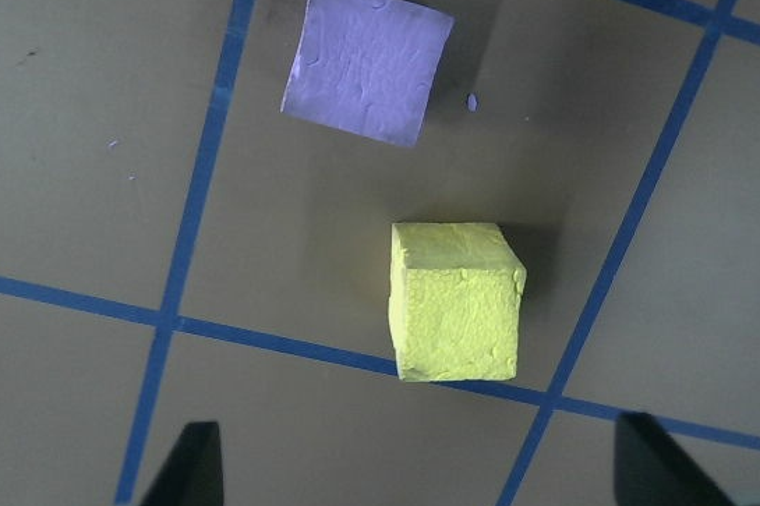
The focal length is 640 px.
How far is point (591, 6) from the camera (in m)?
0.327
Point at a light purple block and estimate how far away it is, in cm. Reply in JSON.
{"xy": [368, 52], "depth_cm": 26.6}
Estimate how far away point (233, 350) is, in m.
0.375
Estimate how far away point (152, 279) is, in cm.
35.7
